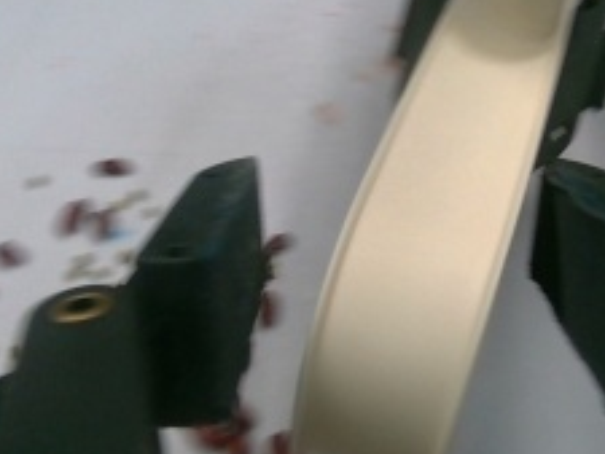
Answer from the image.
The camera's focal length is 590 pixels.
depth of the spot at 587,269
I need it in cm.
8.8 cm
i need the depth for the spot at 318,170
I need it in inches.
10.1 in
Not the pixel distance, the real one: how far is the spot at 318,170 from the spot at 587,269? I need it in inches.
6.9 in
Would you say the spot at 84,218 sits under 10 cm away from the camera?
no
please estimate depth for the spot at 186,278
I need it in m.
0.081 m
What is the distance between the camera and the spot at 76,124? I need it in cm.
30.8 cm
